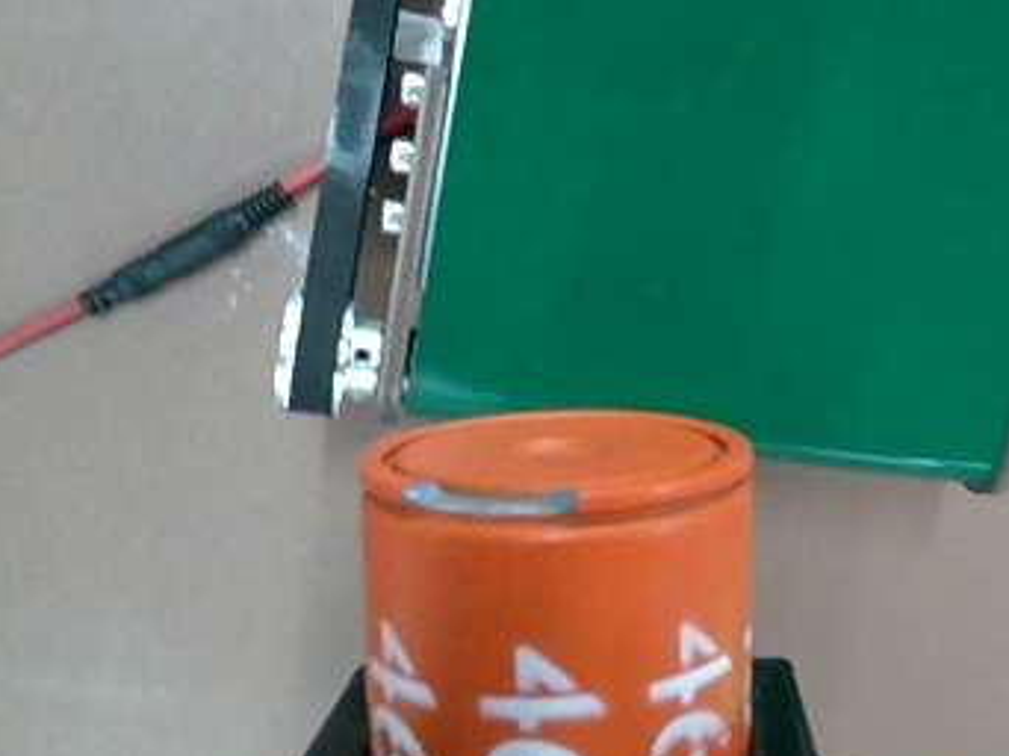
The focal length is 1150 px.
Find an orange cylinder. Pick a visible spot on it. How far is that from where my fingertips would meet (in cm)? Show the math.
Where the fingertips would meet: pixel (575, 723), depth ≈ 16.4 cm
Orange cylinder: pixel (556, 556), depth ≈ 10.8 cm
Forward = object depth - fingertip depth = 10.8 - 16.4 = -5.6 cm
Right of the fingertips ≈ 0.2 cm
Down from the fingertips ≈ -3.7 cm
Total distance = √(forward² + right² + down²) = √((-5.6)² + 0.2² + (-3.7)²) = 6.7 cm
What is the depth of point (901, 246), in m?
0.275
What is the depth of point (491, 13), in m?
0.250
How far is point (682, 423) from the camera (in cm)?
14.5
